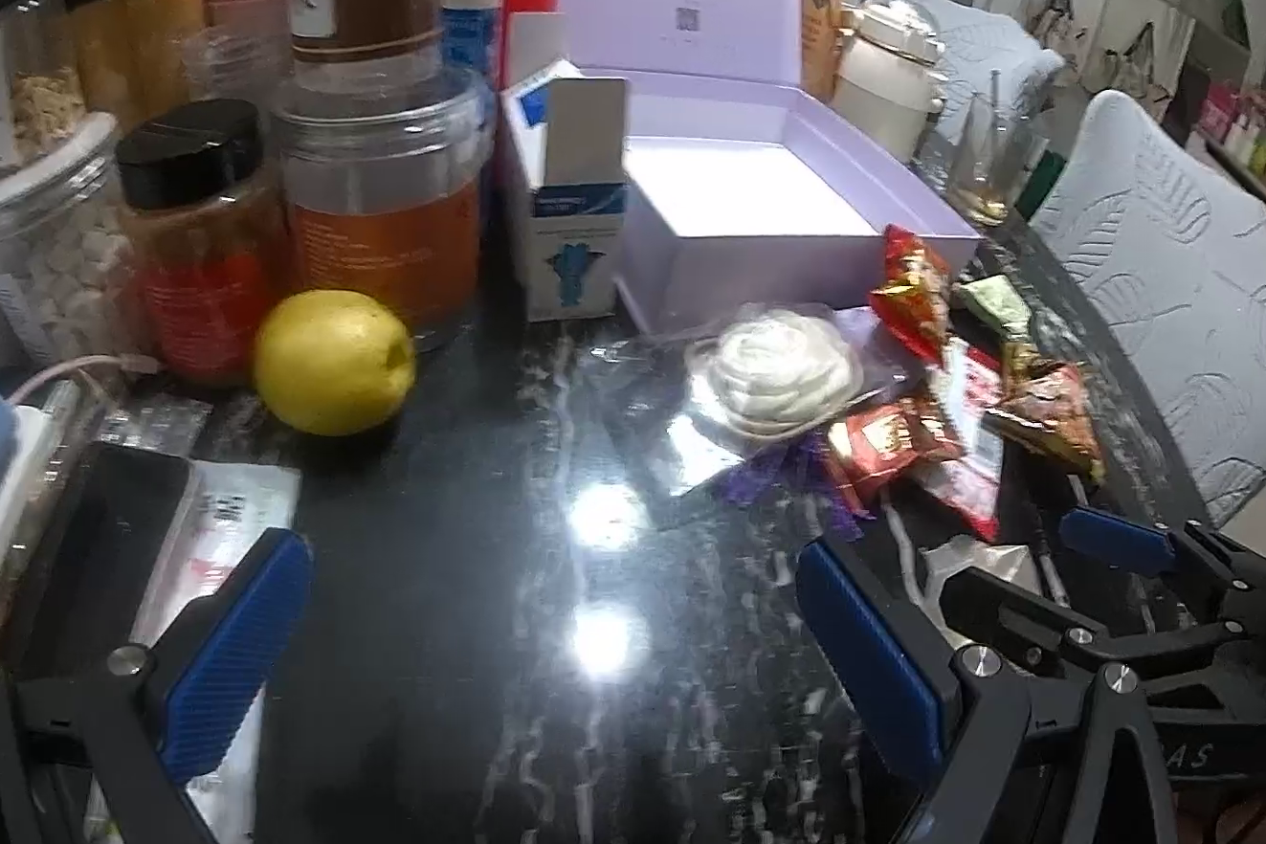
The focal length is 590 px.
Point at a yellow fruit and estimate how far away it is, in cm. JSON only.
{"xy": [334, 362], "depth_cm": 18.7}
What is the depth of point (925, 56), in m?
0.370
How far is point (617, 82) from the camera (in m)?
0.194
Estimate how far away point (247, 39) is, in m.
0.204
